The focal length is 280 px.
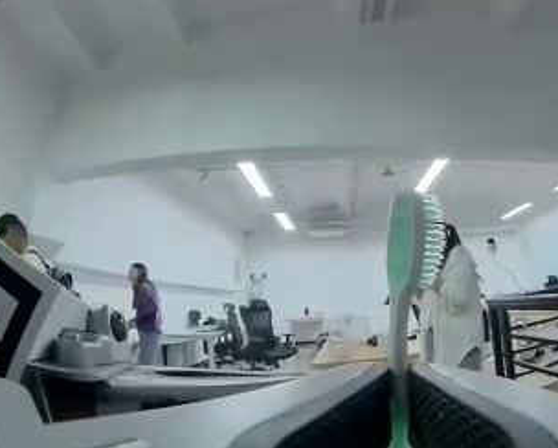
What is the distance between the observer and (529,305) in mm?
1007

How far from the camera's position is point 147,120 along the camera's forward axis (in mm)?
2240

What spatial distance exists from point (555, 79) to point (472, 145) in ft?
4.286

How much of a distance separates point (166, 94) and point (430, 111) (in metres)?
2.070

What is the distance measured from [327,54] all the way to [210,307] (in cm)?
514.8

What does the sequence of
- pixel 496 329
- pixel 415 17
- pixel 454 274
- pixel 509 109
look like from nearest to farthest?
pixel 454 274
pixel 496 329
pixel 509 109
pixel 415 17

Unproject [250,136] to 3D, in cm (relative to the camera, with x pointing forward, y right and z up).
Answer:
(200.5, -21.7, 60.0)

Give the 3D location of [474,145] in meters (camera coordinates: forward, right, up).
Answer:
(1.639, 1.376, 0.598)

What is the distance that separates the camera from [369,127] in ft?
5.994

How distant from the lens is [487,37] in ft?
5.631

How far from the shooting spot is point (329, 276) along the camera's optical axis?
19.257ft

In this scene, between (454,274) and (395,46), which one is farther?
(395,46)

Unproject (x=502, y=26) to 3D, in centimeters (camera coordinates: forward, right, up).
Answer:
(167.0, 185.5, 191.9)

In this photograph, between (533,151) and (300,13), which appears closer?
(533,151)

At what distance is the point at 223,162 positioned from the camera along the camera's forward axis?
2174mm

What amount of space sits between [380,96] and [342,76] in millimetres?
336

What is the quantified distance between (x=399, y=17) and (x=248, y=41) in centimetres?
128.6

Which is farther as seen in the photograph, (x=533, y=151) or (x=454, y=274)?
(x=533, y=151)

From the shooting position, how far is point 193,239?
553.6 cm

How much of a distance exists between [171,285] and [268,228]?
90.59 inches

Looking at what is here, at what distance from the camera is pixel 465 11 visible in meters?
1.695

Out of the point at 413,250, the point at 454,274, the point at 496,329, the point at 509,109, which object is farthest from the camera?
the point at 509,109

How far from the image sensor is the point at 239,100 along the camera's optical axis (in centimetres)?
208.2
